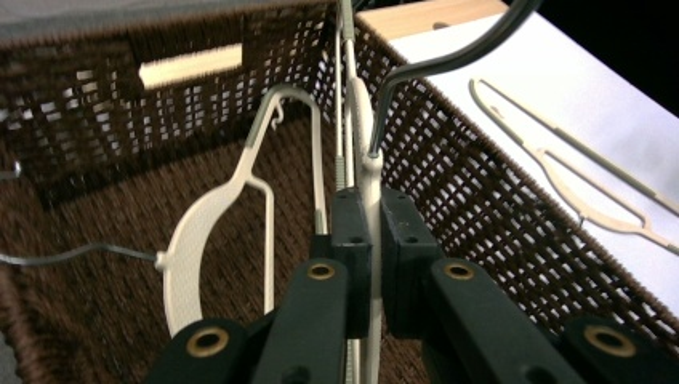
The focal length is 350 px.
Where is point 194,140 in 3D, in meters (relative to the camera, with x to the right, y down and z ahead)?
(-0.130, -0.047, 0.310)

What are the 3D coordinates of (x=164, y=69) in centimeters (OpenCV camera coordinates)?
(-13.5, -9.5, 26.6)

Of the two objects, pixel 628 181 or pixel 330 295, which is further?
pixel 628 181

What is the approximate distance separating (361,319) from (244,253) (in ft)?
0.667

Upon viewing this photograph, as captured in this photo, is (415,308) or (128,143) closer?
(415,308)

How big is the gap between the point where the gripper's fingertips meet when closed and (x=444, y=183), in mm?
180

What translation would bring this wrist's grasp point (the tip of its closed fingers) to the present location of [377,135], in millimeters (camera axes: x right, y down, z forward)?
(1, -23, -17)

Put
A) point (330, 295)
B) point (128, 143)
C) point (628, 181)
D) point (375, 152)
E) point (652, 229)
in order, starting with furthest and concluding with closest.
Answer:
point (628, 181) > point (652, 229) > point (128, 143) > point (375, 152) > point (330, 295)

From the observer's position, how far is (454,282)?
2.65 inches

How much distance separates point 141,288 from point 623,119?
70.2 centimetres

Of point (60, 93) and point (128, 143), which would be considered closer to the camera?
point (60, 93)

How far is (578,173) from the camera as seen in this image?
0.446 metres

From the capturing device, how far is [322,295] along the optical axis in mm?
64

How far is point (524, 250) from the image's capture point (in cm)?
24.5

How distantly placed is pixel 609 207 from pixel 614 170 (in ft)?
0.243

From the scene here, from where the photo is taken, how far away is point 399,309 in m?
0.081

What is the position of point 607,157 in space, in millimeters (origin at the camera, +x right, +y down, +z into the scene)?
(377, -49, 485)

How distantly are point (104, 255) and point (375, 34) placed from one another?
0.258 metres

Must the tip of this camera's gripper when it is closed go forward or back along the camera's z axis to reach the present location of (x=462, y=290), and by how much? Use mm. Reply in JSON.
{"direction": "back", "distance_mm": 48}

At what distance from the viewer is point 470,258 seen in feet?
0.945

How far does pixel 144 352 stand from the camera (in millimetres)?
217

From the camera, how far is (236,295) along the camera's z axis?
249mm

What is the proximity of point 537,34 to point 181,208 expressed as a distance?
695 millimetres

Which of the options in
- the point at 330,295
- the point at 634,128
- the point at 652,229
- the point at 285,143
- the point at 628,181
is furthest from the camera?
the point at 634,128

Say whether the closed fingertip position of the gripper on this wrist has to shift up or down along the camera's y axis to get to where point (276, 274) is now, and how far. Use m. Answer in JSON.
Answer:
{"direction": "down", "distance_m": 0.055}

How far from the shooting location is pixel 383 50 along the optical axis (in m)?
0.274

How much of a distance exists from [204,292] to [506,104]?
459 mm
